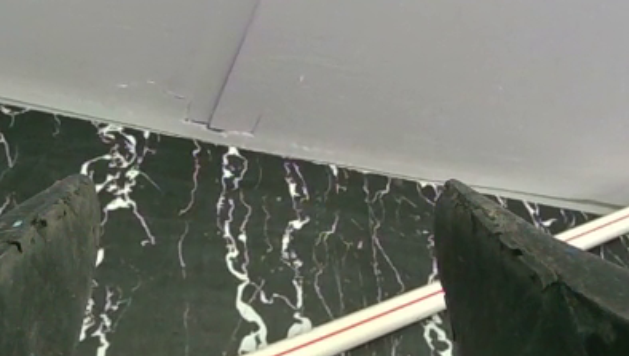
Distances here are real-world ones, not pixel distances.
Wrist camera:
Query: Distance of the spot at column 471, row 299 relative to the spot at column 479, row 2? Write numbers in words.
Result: twenty inches
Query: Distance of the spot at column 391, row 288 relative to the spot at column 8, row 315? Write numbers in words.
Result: twenty-two inches
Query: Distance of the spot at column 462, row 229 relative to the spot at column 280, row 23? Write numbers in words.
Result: nineteen inches
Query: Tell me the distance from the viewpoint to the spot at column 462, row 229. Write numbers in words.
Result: five inches
